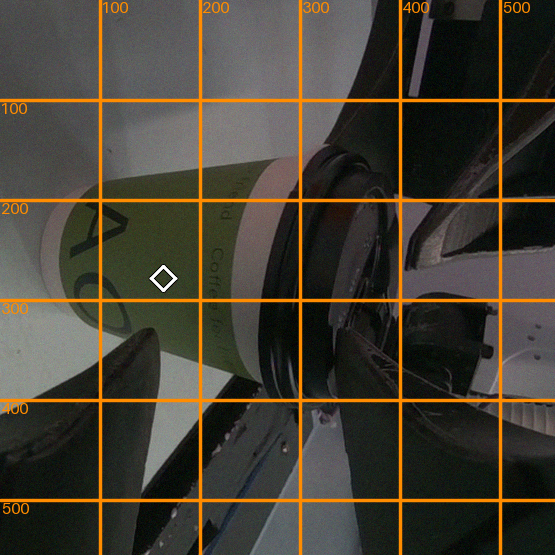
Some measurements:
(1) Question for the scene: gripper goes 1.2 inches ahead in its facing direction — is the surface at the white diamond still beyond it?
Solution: Nope.
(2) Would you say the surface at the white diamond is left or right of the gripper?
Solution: Left.
